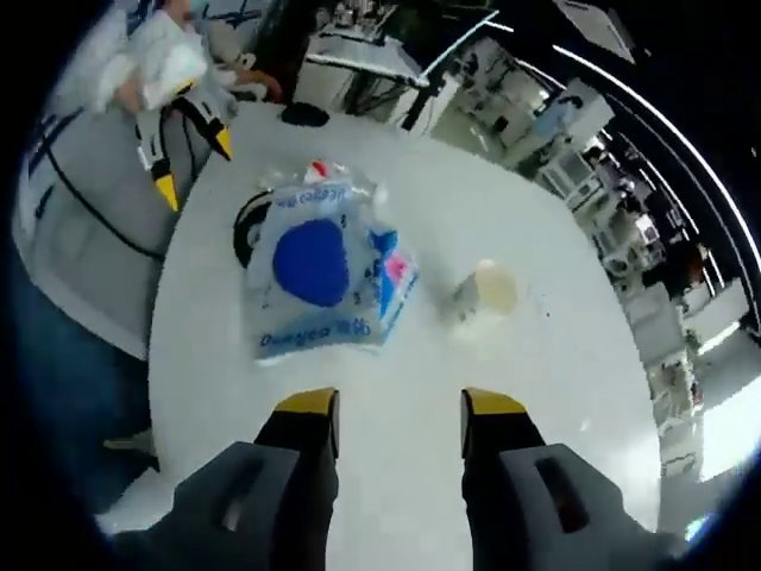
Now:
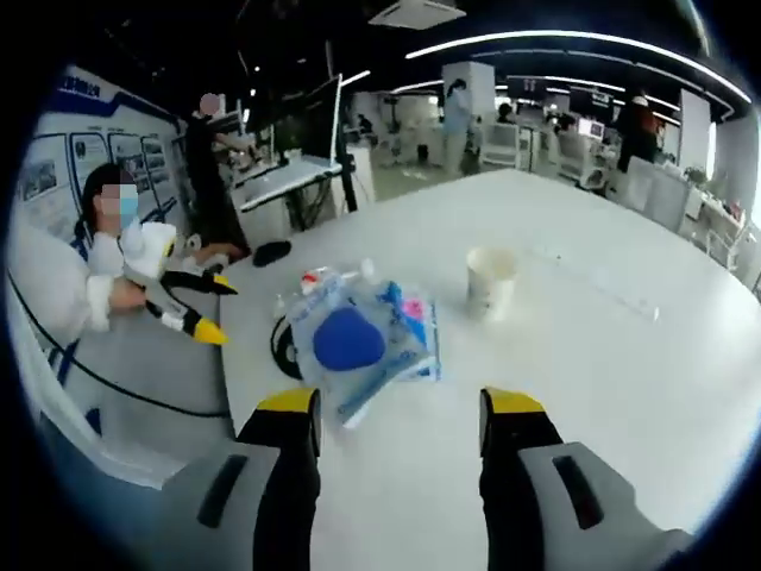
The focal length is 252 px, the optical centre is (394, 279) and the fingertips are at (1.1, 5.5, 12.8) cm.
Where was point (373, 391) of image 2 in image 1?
[306, 344]
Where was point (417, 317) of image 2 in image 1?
[394, 280]
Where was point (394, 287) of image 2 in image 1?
[392, 236]
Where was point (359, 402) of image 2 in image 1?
[286, 345]
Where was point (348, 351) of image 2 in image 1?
[307, 276]
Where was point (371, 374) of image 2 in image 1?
[315, 319]
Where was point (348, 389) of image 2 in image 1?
[284, 320]
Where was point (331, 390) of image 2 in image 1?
[268, 306]
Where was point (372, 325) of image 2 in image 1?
[347, 262]
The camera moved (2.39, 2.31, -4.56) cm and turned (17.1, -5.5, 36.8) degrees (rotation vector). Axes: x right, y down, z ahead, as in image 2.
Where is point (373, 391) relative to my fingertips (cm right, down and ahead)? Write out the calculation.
Match in image 1: (306, 344)
Lens distortion: small
With the camera's turn undone = (306, 344) rotated by (-17.1, 5.5, -36.8) degrees = (408, 467)
Parallax in y = 467 − 391 = 76 px
Pixels from centre = 467 − 279 = 188 px
Depth = (focal length × move down − pixels from centre × move ahead) / parallax = (252 × 2.31 − 188 × (-4.56)) / 76 = (582.12 − (-857.28)) / 76 = 1439.4 / 76 = 18.9 cm
Right of the camera ≈ -1.7 cm
Down from the camera ≈ 9.1 cm
From the fingertips = (right, down, depth) − fingertips = (-1.7, 9.1, 18.9) − (1.1, 5.5, 12.8) = (-2.8, 3.6, 6.1) cm
Is that point where the fingertips would close? no
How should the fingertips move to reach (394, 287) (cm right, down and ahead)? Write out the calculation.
Match in image 1: (392, 236)
Lens distortion: small
With the camera's turn undone = (392, 236) rotated by (-17.1, 5.5, -36.8) degrees = (413, 309)
Parallax in y = 309 − 287 = 22 px
Pixels from centre = 309 − 279 = 30 px
Depth = (focal length × move down − pixels from centre × move ahead) / parallax = (252 × 2.31 − 30 × (-4.56)) / 22 = (582.12 − (-136.8)) / 22 = 718.92 / 22 = 32.7 cm
Right of the camera = (x − centre x) × depth / focal length = (394 − 394) × 32.7 / 252 = 0.0 cm
Down from the camera = (y − centre y) × depth / focal length = (287 − 279) × 32.7 / 252 = 1.0 cm
From the fingertips = (right, down, depth) − fingertips = (0.0, 1.0, 32.7) − (1.1, 5.5, 12.8) = (-1.1, -4.5, 19.9) cm
Is that point where the fingertips would close? no
